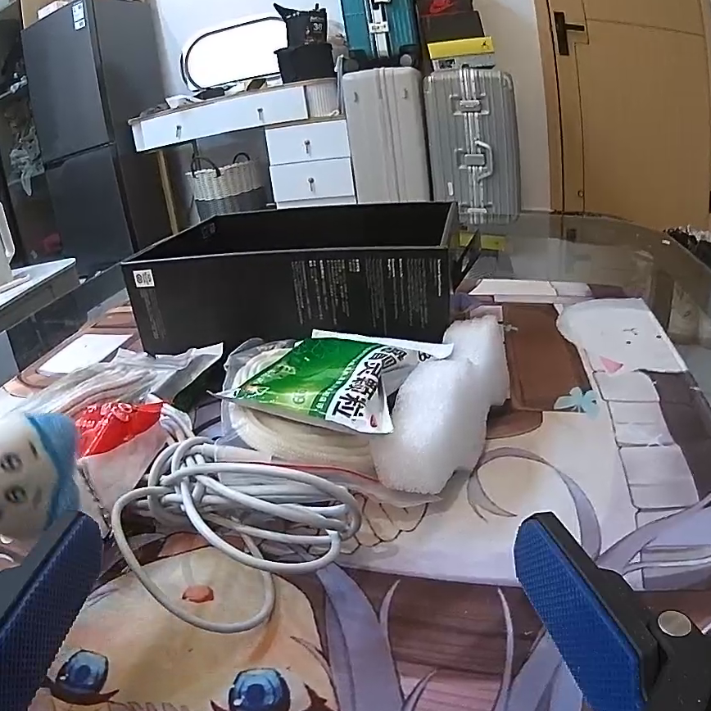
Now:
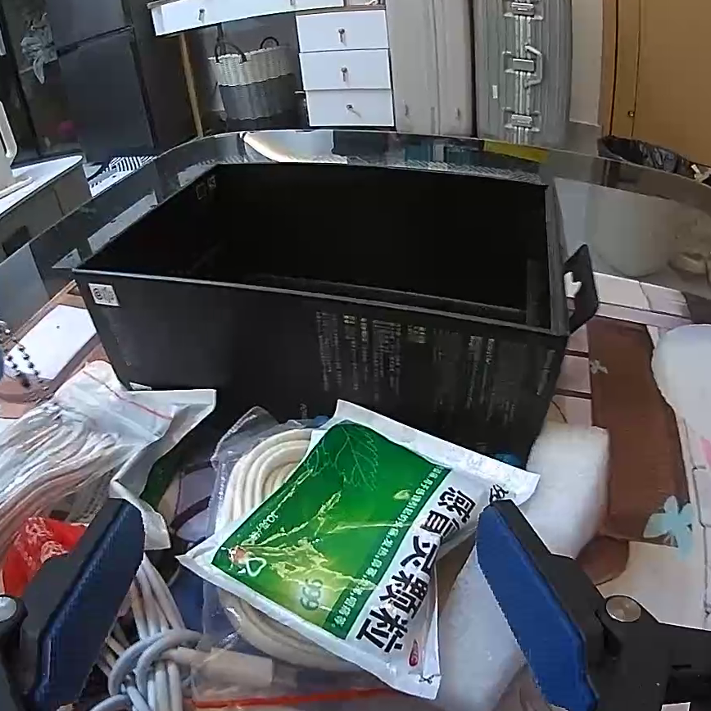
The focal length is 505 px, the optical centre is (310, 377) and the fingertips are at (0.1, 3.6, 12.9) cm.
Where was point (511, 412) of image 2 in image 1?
[425, 314]
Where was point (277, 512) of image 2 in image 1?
[272, 368]
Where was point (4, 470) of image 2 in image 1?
[62, 389]
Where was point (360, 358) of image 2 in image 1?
[322, 292]
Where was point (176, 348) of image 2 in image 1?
[194, 314]
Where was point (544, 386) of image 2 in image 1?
[441, 288]
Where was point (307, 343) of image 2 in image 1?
[286, 288]
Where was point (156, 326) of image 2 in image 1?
[180, 300]
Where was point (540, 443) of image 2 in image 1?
[449, 330]
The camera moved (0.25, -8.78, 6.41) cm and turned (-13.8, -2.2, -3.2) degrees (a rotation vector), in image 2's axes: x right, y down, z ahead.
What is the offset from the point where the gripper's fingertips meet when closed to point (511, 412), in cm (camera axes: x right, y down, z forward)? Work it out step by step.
Same point in image 1: (425, 314)
Lens distortion: small
Without the rotation = (425, 314) rotated by (13.8, 2.2, 3.2) degrees = (461, 191)
Shift in y = 191 - 412 = -221 px
Pixels from centre = 191 - 377 = -186 px
Depth = (focal length * move down - pixels from centre * move ahead) / shift = (505 * (-8.78) - (-186) * 6.41) / (-221) = (-4433.9 - (-1192.26)) / (-221) = -3241.64 / (-221) = 14.7 cm
Right of the camera: about 6.2 cm
Down from the camera: about 1.1 cm
From the fingertips = (right, down, depth) - fingertips = (6.2, 1.1, 14.7) - (0.1, 3.6, 12.9) = (6.1, -2.5, 1.8) cm
Between the fingers? no
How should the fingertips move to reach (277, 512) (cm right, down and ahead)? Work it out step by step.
Same point in image 1: (272, 368)
Lens distortion: small
Without the rotation = (272, 368) rotated by (13.8, 2.2, 3.2) degrees = (295, 242)
Shift in y = 242 - 512 = -270 px
Pixels from centre = 242 - 377 = -135 px
Depth = (focal length * move down - pixels from centre * move ahead) / shift = (505 * (-8.78) - (-135) * 6.41) / (-270) = (-4433.9 - (-865.35)) / (-270) = -3568.55 / (-270) = 13.2 cm
Right of the camera = (x - centre x) * depth / focal length = (277 - 310) * 13.2 / 505 = -0.9 cm
Down from the camera = (y - centre y) * depth / focal length = (512 - 377) * 13.2 / 505 = 3.5 cm
From the fingertips = (right, down, depth) - fingertips = (-0.9, 3.5, 13.2) - (0.1, 3.6, 12.9) = (-1.0, -0.1, 0.3) cm
Between the fingers? yes
